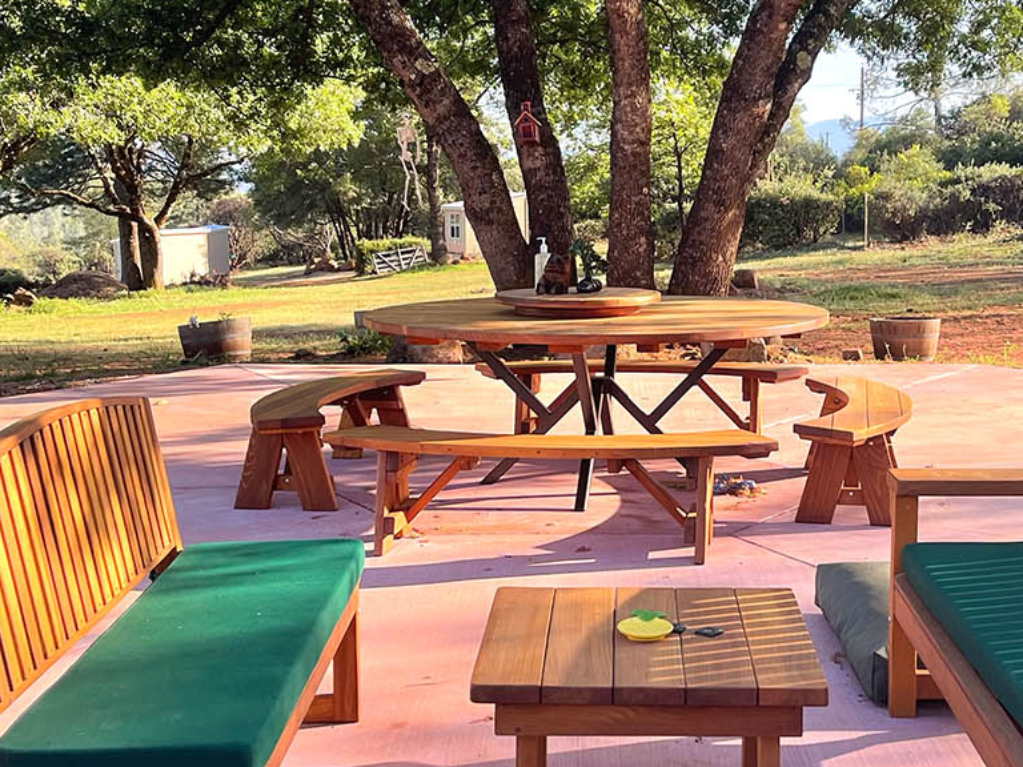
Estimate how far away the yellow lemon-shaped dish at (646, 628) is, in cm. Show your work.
Edges: (616, 626), (676, 626)
Actual size ≈ 13.0 cm
Apparent size = 676 - 616 = 60 px
Focal length ≈ 1320 px
Depth = focal length · actual size / apparent size = 1320 · 13.0 / 60 = 286.0 cm
